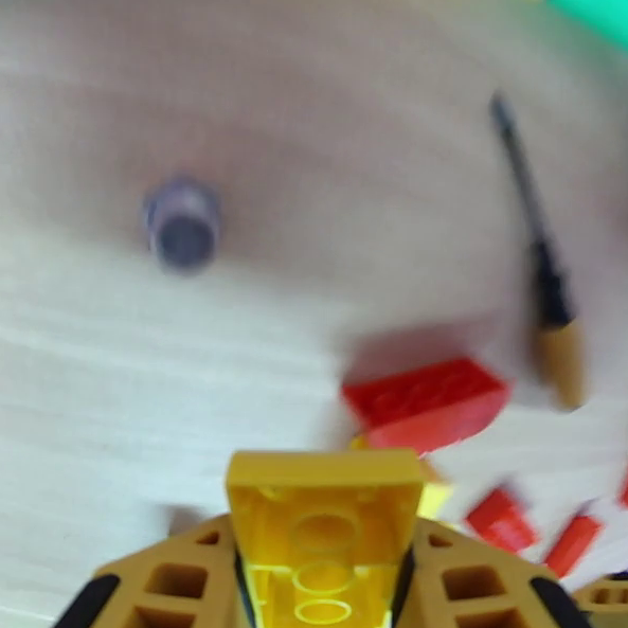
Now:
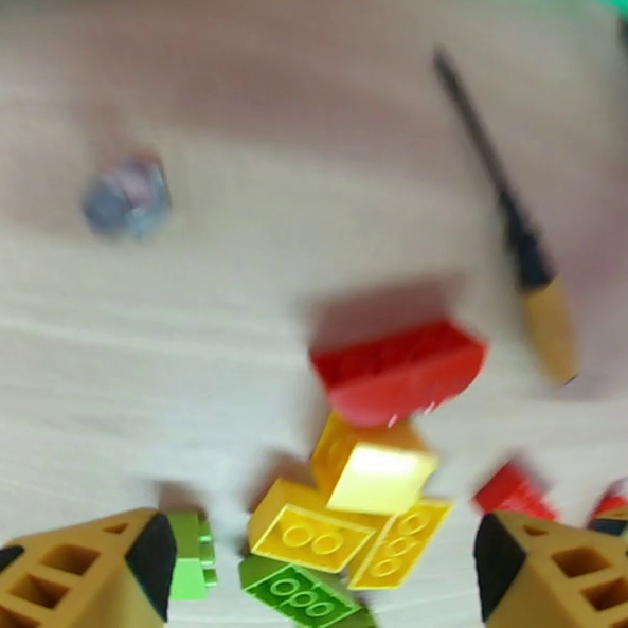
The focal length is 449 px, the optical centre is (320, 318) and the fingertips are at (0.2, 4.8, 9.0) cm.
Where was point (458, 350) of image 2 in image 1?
[485, 393]
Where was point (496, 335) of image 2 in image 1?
[508, 371]
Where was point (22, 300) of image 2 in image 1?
[37, 314]
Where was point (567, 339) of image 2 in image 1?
[577, 376]
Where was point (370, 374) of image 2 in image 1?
[405, 414]
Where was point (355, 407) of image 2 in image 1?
[391, 444]
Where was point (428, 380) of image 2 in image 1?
[457, 421]
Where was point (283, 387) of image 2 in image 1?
[310, 417]
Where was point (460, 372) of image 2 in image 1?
[485, 413]
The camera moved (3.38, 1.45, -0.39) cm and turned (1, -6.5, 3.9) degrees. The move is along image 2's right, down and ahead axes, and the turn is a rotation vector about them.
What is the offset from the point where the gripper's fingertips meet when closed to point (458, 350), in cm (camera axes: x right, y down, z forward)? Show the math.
Match in image 1: (485, 393)
Lens distortion: too large to triangulate
Depth by eye ≈ 16.0 cm
Right of the camera ≈ 5.1 cm
Down from the camera ≈ 1.2 cm
From the fingertips = (right, down, depth) - fingertips = (5.1, 1.2, 16.0) - (0.2, 4.8, 9.0) = (4.9, -3.6, 7.0) cm
If I closed now, would that point be between the fingertips? no
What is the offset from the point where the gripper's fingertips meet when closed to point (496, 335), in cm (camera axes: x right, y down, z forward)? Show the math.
Match in image 1: (508, 371)
Lens distortion: small
Without the rotation = (508, 371) rotated by (-1, 6.5, -3.9) degrees = (575, 367)
Parallax in x = 575 - 496 = 79 px
Pixels from centre = 575 - 320 = 255 px
Depth = (focal length · move right - pixels from centre · move ahead) / parallax = (449 · 3.38 - 255 · (-0.39)) / 79 = (1517.62 - (-99.45)) / 79 = 1617.07 / 79 = 20.5 cm
Right of the camera ≈ 8.5 cm
Down from the camera ≈ 0.8 cm
From the fingertips = (right, down, depth) - fingertips = (8.5, 0.8, 20.5) - (0.2, 4.8, 9.0) = (8.3, -4.0, 11.5) cm
If I closed now, would that point be between the fingertips? no
